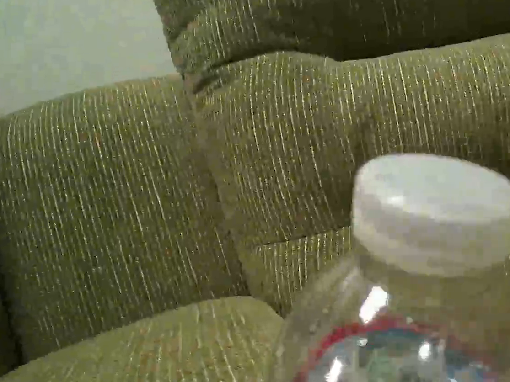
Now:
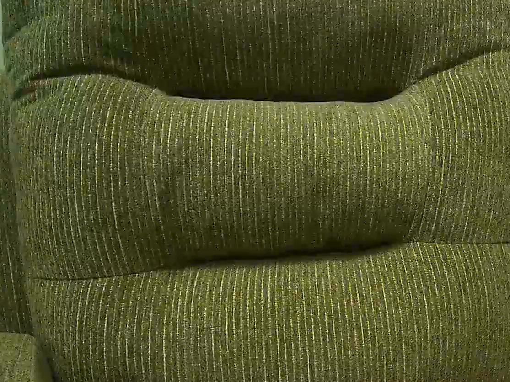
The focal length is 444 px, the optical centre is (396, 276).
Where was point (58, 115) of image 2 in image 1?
[248, 94]
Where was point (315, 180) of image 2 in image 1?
[494, 110]
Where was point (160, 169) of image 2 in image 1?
[351, 126]
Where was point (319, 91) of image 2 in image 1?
[475, 28]
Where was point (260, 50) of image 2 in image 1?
[416, 0]
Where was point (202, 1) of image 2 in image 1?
out of view
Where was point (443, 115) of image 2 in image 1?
out of view
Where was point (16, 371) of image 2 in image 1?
[269, 317]
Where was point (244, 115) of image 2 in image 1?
[415, 63]
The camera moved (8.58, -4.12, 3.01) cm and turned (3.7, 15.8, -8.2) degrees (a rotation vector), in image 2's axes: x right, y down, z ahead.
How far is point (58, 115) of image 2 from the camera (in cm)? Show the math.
Match in image 1: (248, 94)
Lens distortion: too large to triangulate
Depth by eye ~ 42.4 cm
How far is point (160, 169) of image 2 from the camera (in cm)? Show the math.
Match in image 1: (351, 126)
Lens distortion: too large to triangulate
Depth by eye ~ 45.8 cm
